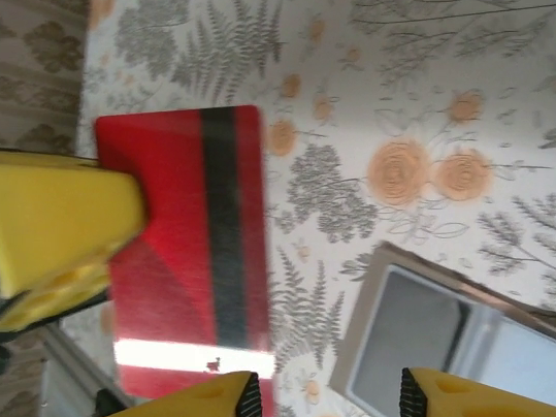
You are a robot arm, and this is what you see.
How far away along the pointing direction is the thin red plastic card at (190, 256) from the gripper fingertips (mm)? Roughly 29 millimetres.
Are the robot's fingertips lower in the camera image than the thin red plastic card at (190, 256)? Yes.
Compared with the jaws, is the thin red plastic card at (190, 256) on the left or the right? Left.
